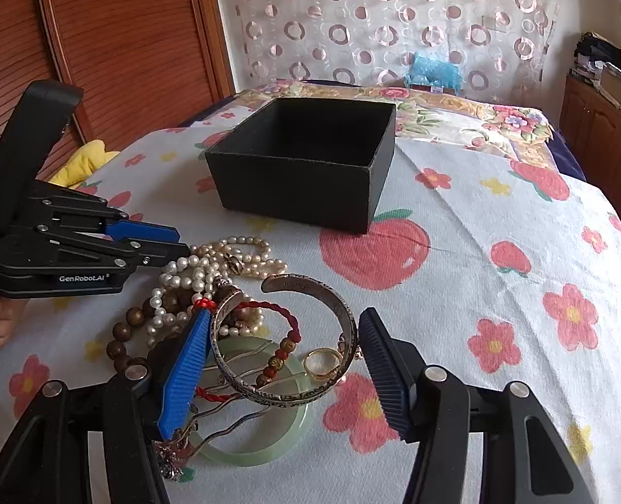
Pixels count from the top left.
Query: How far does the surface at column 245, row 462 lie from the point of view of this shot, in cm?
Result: 11.5
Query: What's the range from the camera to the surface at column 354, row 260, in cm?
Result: 20.1
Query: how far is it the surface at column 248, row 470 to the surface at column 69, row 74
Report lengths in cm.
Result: 101.2
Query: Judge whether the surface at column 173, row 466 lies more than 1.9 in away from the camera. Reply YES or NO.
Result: YES
